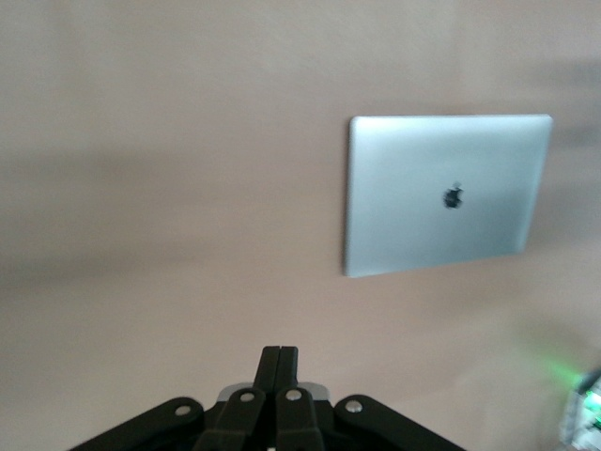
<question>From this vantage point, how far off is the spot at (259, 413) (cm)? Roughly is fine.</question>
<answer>It's roughly 11 centimeters from the lens.</answer>
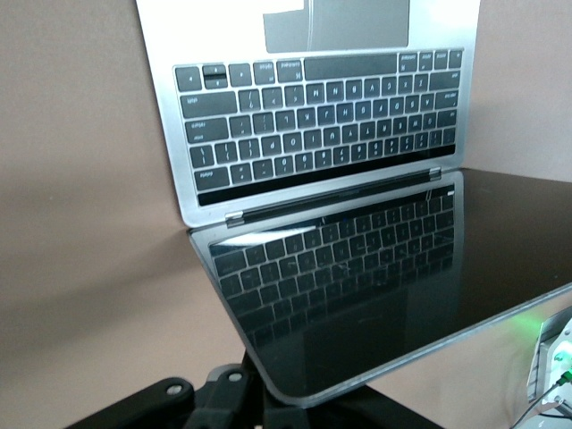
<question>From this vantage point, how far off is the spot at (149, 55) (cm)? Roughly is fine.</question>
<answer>It's roughly 23 centimeters from the lens.</answer>
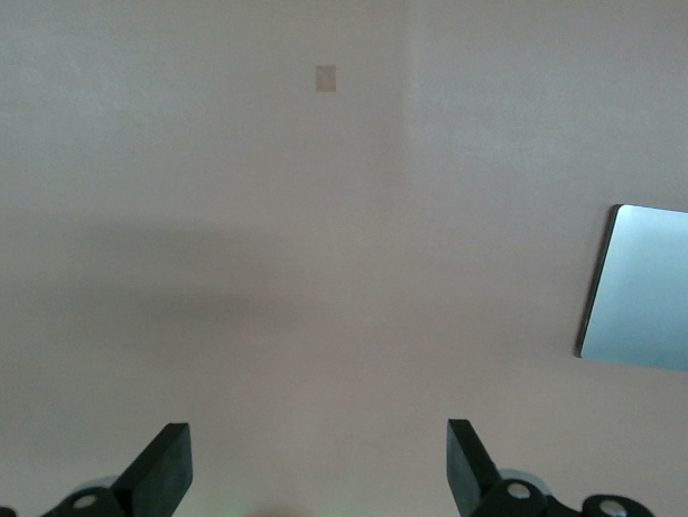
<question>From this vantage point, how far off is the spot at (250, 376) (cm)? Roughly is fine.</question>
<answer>It's roughly 59 centimeters from the lens.</answer>
